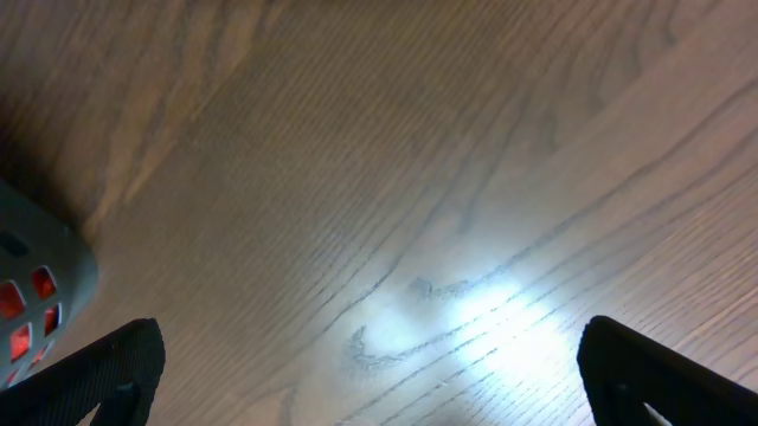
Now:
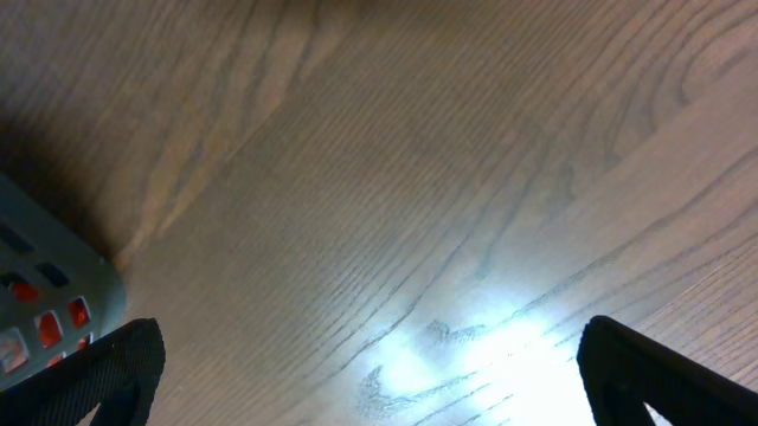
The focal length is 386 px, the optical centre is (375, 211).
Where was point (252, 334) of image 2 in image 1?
[232, 300]
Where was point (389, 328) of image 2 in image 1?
[371, 288]
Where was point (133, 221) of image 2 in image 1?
[97, 188]
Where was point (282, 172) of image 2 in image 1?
[252, 129]
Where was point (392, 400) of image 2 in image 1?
[377, 359]
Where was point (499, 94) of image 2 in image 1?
[478, 37]
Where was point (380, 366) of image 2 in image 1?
[363, 326]
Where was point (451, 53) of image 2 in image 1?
out of view
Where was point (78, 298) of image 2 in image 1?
[42, 268]
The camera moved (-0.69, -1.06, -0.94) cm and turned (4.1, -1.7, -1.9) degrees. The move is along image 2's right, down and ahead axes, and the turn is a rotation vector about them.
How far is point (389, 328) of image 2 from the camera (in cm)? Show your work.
In image 1: (371, 288)
Lens distortion: small
With the camera's turn undone = (371, 288) rotated by (-4.1, 1.7, 1.9) degrees = (379, 317)
Parallax in y = 317 - 328 = -11 px
Pixels from centre = 317 - 211 = 106 px
Depth = (focal length * move down - pixels from centre * move ahead) / parallax = (386 * (-1.06) - 106 * (-0.94)) / (-11) = (-409.16 - (-99.64)) / (-11) = -309.52 / (-11) = 28.1 cm
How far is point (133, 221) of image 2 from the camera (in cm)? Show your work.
In image 1: (97, 188)
Lens distortion: small
With the camera's turn undone = (97, 188) rotated by (-4.1, 1.7, 1.9) degrees = (115, 207)
Parallax in x = 115 - 133 = -18 px
Pixels from centre = 115 - 375 = -260 px
Depth = (focal length * move right - pixels from centre * move ahead) / parallax = (386 * (-0.69) - (-260) * (-0.94)) / (-18) = (-266.34 - 244.4) / (-18) = -510.74 / (-18) = 28.4 cm
